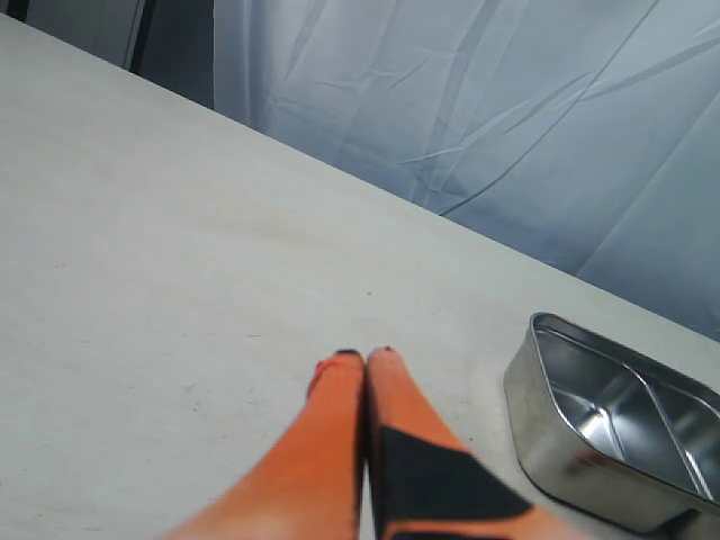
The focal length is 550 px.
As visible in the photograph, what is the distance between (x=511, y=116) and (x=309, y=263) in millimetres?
377

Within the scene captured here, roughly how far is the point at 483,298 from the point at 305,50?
1.226ft

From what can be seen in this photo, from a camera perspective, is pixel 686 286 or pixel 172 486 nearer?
pixel 172 486

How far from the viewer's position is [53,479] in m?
0.25

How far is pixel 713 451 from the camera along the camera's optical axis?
47.4 centimetres

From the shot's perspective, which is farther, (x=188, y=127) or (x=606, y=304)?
(x=606, y=304)

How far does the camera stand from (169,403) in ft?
1.02

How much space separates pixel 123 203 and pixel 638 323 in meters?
0.61

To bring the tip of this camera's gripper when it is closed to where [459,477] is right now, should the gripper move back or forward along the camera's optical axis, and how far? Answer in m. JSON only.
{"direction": "back", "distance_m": 0.048}

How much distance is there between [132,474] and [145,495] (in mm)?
13

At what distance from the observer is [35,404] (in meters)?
0.28

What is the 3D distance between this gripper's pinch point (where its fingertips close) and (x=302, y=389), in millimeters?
254

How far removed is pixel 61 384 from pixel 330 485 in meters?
0.27

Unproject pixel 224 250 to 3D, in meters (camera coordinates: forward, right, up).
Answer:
(0.449, -0.109, -0.005)

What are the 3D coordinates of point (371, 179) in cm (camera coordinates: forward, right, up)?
(76.5, 1.8, 9.0)

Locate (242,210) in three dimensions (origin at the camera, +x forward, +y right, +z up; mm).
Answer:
(510, -107, 31)

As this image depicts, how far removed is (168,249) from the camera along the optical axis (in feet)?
1.38

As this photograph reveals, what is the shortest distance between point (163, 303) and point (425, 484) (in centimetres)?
33.4

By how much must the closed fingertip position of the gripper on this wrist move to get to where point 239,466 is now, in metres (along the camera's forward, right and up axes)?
(0.180, -0.066, -0.087)

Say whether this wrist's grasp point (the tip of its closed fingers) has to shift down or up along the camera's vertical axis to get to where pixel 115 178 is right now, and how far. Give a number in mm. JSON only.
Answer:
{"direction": "up", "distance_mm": 87}

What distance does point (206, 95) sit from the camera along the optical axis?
907 mm

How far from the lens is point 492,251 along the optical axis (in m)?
0.68

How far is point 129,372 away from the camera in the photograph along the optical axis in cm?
31.7

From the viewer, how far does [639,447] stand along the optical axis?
44.5cm

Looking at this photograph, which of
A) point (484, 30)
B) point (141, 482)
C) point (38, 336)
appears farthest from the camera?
point (484, 30)

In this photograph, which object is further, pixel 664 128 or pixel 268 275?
pixel 664 128

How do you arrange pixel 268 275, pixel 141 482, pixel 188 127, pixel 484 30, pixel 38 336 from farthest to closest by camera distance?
pixel 484 30
pixel 188 127
pixel 268 275
pixel 38 336
pixel 141 482
